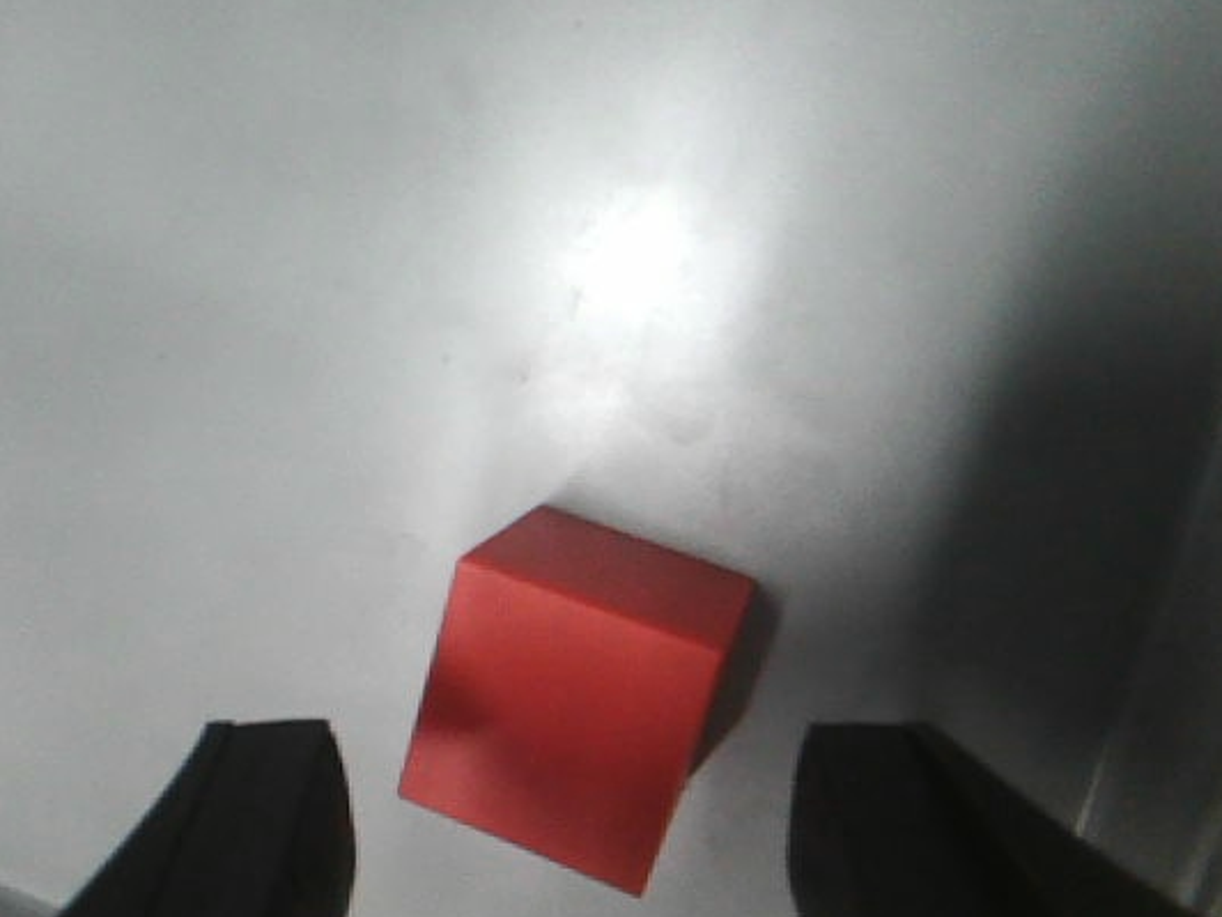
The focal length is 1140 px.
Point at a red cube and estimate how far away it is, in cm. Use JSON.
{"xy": [586, 635], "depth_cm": 14.1}
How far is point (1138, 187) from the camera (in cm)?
13.8
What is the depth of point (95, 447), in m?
0.193
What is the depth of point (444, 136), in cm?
16.3
